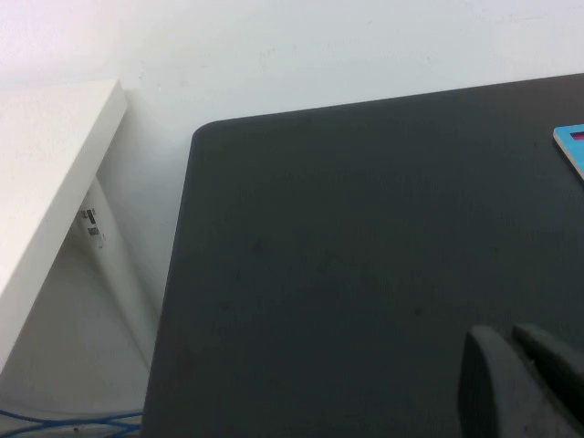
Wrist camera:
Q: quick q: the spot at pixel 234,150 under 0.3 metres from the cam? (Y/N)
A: N.
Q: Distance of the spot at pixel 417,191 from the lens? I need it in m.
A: Approximately 0.496 metres.
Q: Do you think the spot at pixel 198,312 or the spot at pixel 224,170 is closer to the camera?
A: The spot at pixel 198,312.
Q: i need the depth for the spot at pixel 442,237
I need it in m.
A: Approximately 0.445 metres.
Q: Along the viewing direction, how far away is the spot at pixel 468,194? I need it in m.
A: Approximately 0.482 metres.
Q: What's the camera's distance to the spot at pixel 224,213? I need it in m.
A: Approximately 0.509 metres.
